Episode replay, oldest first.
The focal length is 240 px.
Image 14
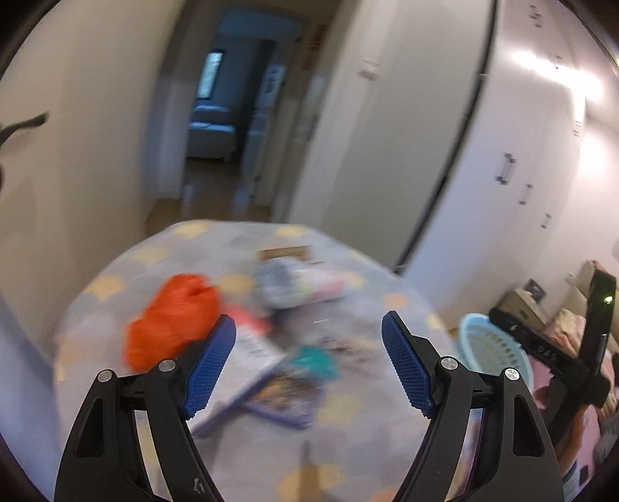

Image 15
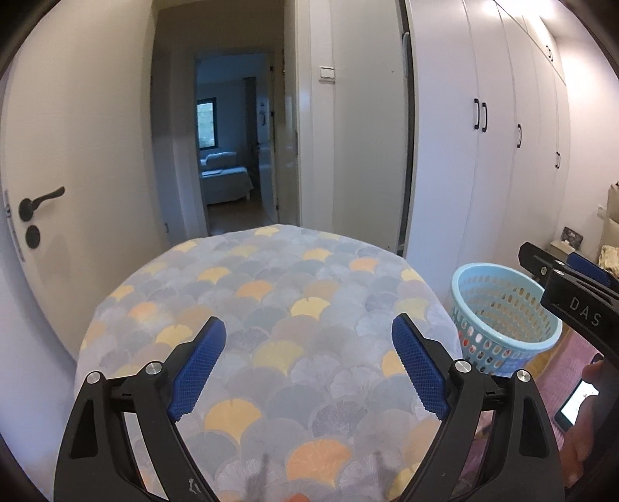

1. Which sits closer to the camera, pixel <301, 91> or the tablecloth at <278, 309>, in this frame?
The tablecloth at <278, 309>
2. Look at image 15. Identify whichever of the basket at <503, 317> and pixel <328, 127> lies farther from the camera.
Pixel <328, 127>
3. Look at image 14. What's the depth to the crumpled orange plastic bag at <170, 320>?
19.4 centimetres
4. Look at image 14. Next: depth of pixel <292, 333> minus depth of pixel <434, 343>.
-5.1 centimetres
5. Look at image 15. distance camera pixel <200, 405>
18.9 centimetres
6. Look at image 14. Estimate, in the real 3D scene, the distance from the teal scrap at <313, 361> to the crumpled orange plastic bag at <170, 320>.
14.7 centimetres
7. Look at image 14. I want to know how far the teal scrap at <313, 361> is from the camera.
22.2 centimetres
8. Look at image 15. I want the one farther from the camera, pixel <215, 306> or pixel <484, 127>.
Pixel <484, 127>
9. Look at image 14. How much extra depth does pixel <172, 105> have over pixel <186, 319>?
131.4 centimetres
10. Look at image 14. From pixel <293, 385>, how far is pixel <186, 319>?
12.5 centimetres
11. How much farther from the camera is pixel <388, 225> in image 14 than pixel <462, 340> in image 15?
47.7 centimetres
